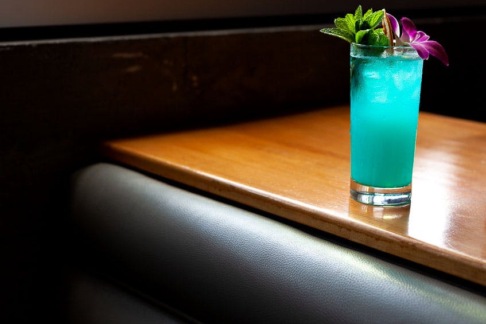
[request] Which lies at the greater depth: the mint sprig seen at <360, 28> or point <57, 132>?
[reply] point <57, 132>
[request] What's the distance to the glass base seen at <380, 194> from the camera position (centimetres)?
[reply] 92.9
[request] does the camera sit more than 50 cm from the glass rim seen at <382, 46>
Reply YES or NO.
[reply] YES
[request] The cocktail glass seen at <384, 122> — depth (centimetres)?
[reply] 90.1
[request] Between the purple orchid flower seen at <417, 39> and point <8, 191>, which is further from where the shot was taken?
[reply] point <8, 191>
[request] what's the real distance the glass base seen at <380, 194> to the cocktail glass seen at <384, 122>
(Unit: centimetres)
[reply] 7.6
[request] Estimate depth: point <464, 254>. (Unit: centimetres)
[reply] 81.8
